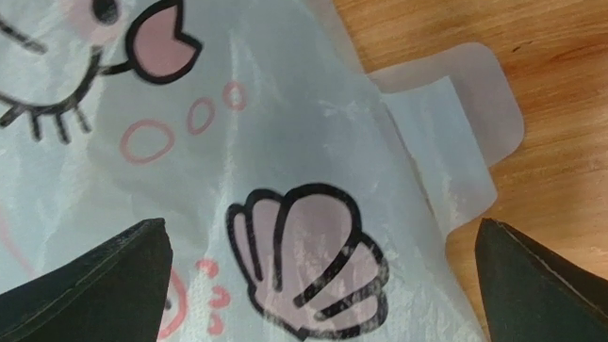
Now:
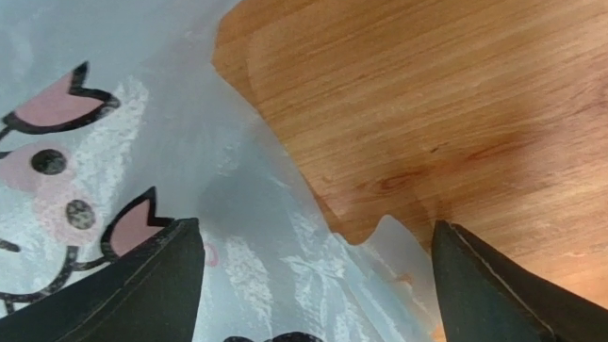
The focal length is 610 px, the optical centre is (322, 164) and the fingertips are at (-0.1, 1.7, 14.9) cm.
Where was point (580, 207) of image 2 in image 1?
out of view
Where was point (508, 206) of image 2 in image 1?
[587, 116]
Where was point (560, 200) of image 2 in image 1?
out of view
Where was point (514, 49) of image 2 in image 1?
out of view
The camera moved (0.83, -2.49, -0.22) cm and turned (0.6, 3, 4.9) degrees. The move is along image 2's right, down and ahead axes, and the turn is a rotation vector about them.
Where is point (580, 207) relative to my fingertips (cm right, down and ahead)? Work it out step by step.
Same point in image 1: out of view, so can't triangulate
Depth ~ 14.4 cm
Right of the camera = (x - centre x) * depth / focal length = (580 - 322) * 14.4 / 610 = 6.1 cm
Down from the camera = (y - centre y) * depth / focal length = (207 - 164) * 14.4 / 610 = 1.0 cm
From the fingertips = (right, down, depth) - fingertips = (6.1, 1.0, 14.4) - (-0.1, 1.7, 14.9) = (6.2, -0.7, -0.5) cm
Is that point where the fingertips would close? no
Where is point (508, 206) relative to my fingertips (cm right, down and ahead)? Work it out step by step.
Same point in image 1: (587, 116)
Lens distortion: small
With the camera's turn undone = (587, 116) rotated by (-0.6, -3, -4.9) degrees = (545, 103)
Parallax in y = 103 - 206 = -103 px
Pixels from centre = 103 - 164 = -61 px
Depth = (focal length * move down - pixels from centre * move ahead) / parallax = (610 * (-2.49) - (-61) * (-0.22)) / (-103) = (-1518.9 - 13.42) / (-103) = -1532.32 / (-103) = 14.9 cm
Right of the camera = (x - centre x) * depth / focal length = (508 - 322) * 14.9 / 610 = 4.5 cm
Down from the camera = (y - centre y) * depth / focal length = (206 - 164) * 14.9 / 610 = 1.0 cm
From the fingertips = (right, down, depth) - fingertips = (4.5, 1.0, 14.9) - (-0.1, 1.7, 14.9) = (4.6, -0.7, 0.0) cm
Is that point where the fingertips would close? maybe
